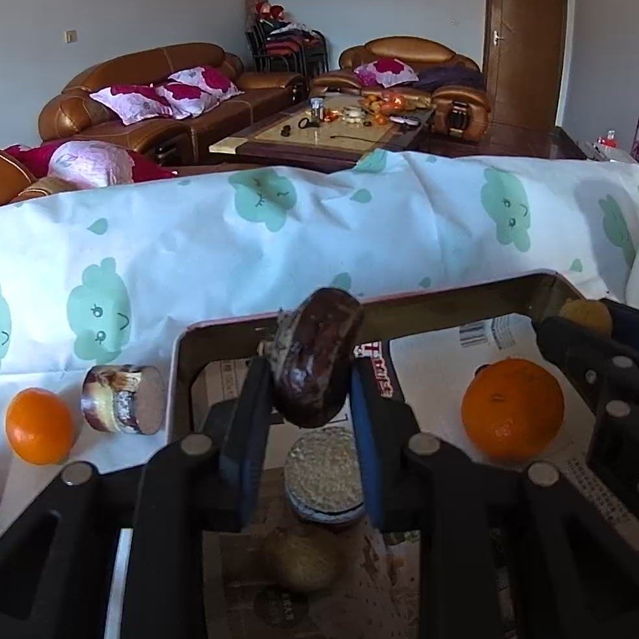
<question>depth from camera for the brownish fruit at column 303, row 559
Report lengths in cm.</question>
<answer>Roughly 10.2 centimetres.</answer>
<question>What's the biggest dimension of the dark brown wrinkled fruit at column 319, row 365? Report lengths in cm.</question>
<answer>Roughly 4.1 centimetres.</answer>
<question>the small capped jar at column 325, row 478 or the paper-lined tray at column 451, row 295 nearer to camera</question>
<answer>The small capped jar.</answer>
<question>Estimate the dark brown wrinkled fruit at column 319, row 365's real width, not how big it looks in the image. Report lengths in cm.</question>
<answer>Roughly 2.3 centimetres.</answer>
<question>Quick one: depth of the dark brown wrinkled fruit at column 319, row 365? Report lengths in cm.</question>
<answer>Roughly 10.3 centimetres.</answer>
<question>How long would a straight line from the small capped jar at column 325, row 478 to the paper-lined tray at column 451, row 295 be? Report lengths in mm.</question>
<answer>Roughly 109 millimetres.</answer>
